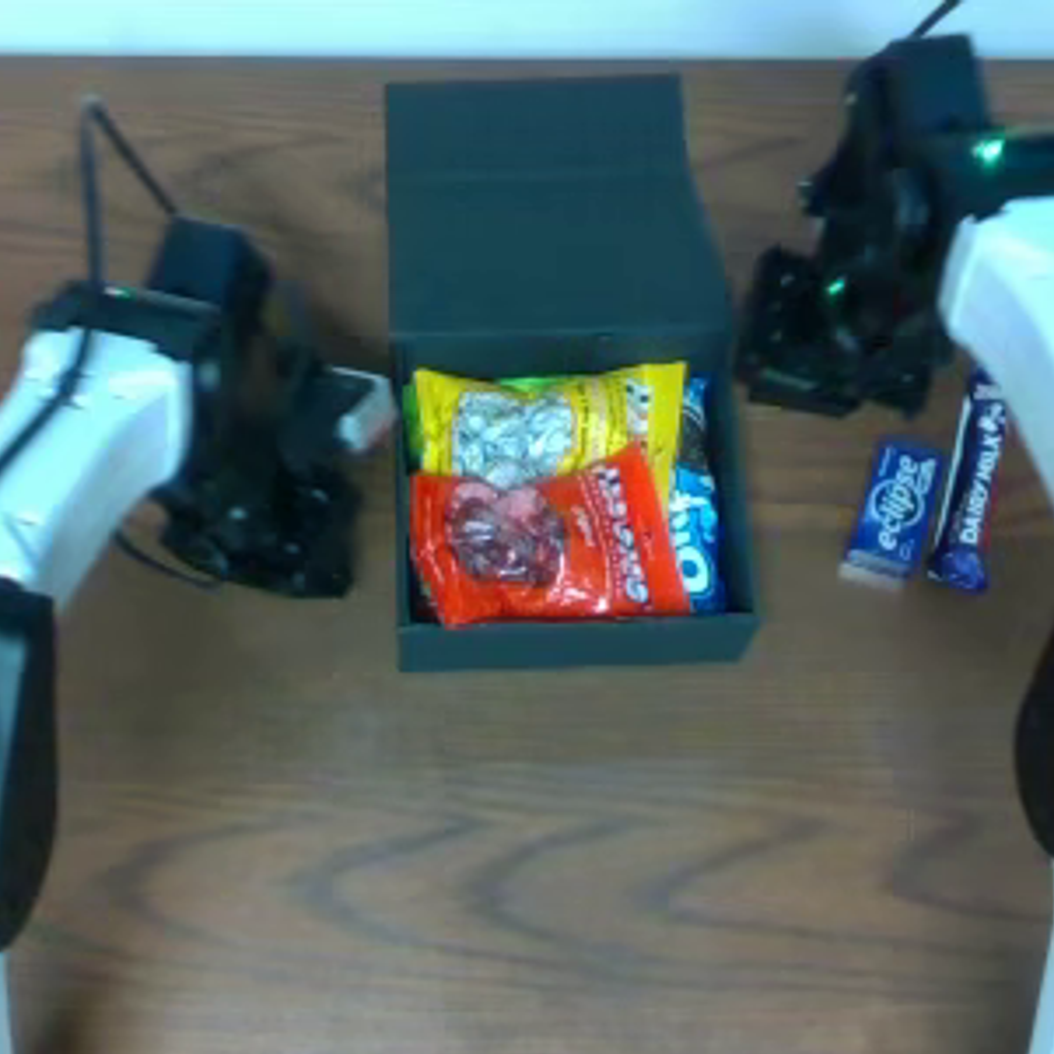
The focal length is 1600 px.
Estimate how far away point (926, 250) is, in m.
0.676
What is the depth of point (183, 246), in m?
0.754
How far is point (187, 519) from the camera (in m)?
0.791
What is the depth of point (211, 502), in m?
0.776
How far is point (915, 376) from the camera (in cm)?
82.8
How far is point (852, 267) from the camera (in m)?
0.769
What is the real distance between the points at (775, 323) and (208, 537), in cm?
30.6
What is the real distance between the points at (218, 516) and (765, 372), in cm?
28.5
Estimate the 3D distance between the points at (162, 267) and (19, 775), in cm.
31.9
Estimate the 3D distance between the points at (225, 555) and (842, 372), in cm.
32.6
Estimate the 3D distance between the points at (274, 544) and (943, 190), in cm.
36.2
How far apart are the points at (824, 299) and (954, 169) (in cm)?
15.2
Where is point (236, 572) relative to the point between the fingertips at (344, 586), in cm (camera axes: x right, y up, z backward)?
-5.2, 0.5, 8.1
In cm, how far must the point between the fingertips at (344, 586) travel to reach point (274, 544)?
10.3
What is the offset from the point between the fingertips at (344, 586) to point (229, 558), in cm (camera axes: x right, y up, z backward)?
-5.4, 1.2, 8.7
